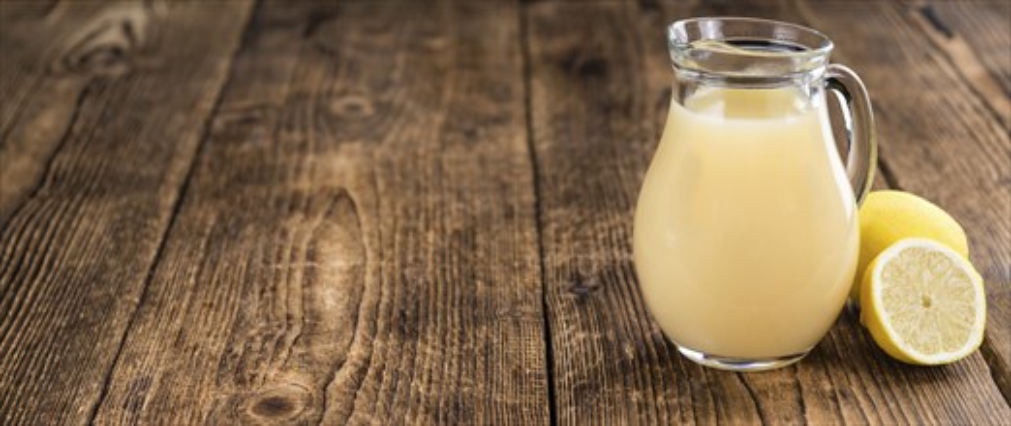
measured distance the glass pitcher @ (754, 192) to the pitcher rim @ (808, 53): 6.7 centimetres
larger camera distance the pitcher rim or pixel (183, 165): Pixel (183, 165)
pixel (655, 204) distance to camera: 105.2 centimetres
